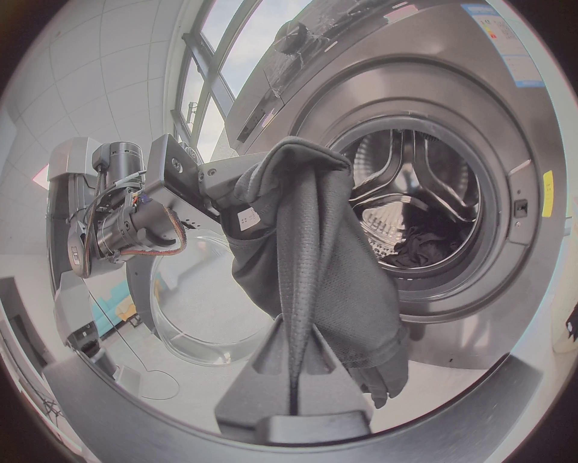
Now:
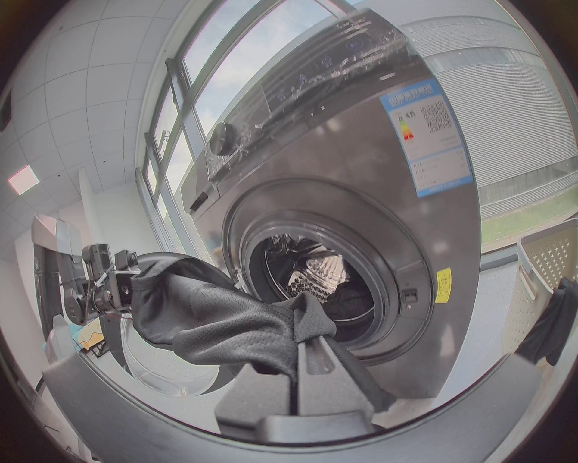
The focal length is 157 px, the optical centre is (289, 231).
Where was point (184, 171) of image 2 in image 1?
[216, 139]
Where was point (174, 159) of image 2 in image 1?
[204, 130]
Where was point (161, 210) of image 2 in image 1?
hidden
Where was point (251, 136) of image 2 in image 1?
[334, 22]
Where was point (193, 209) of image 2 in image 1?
[241, 140]
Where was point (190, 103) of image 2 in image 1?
[216, 69]
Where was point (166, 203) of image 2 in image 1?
hidden
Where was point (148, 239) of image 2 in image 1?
hidden
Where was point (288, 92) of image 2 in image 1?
out of view
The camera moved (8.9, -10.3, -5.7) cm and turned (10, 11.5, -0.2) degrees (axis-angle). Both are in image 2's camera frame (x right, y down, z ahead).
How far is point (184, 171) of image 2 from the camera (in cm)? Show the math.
In image 1: (216, 139)
Lens distortion: too large to triangulate
Estimated depth ≈ 162.5 cm
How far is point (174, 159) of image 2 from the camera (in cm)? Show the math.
In image 1: (204, 130)
Lens distortion: too large to triangulate
Estimated depth ≈ 170.1 cm
